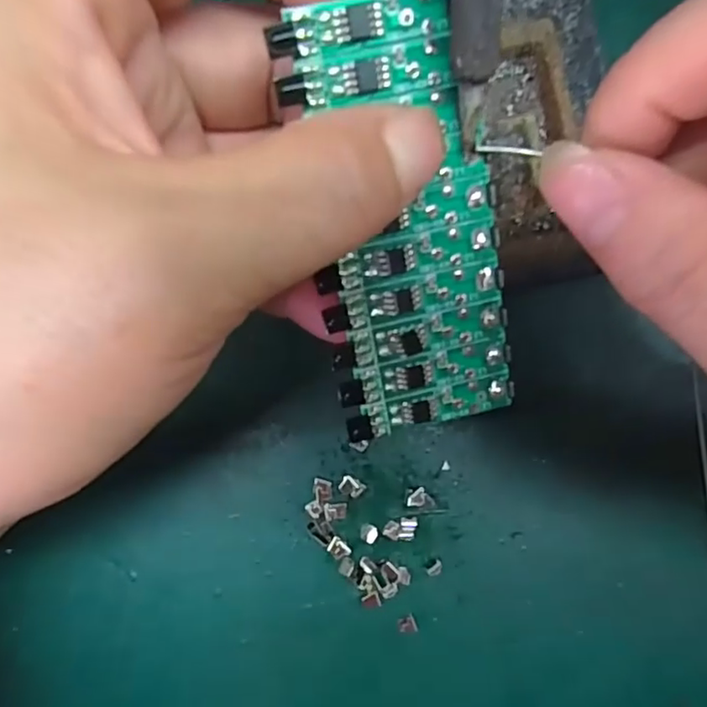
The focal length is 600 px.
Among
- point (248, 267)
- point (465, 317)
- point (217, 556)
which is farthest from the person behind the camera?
point (217, 556)

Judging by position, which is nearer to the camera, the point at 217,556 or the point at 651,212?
the point at 651,212

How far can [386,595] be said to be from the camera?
0.612ft

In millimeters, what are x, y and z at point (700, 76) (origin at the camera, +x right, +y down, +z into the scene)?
(51, -41, 91)

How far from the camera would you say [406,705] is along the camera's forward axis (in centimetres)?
18.4

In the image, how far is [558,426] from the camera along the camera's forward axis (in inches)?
7.77

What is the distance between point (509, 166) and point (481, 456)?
0.106 m

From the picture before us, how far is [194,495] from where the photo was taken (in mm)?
188

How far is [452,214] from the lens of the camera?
11.6 cm

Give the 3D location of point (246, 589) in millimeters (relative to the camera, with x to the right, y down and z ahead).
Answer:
(-34, 75, 185)

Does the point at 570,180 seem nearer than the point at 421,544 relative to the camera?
Yes

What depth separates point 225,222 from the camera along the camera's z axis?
78 millimetres

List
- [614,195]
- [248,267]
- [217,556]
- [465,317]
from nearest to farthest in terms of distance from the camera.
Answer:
1. [248,267]
2. [614,195]
3. [465,317]
4. [217,556]

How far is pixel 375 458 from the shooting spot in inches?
7.58

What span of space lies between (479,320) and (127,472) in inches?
4.91

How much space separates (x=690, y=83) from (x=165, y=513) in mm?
171

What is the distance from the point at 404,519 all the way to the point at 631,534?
3.01 inches

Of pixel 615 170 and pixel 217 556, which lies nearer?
pixel 615 170

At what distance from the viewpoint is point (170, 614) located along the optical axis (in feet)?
0.600

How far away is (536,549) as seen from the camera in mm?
195

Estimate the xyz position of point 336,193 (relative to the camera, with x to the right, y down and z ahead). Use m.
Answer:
(-0.003, -0.023, 0.087)

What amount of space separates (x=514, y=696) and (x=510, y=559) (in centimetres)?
4.3

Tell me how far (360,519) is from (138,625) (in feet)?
0.254
